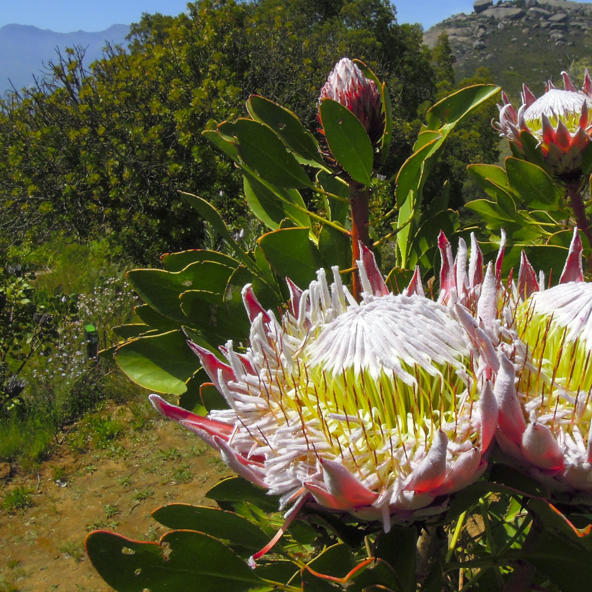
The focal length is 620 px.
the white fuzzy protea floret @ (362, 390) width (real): 18cm
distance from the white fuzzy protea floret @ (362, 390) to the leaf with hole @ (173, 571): 15cm
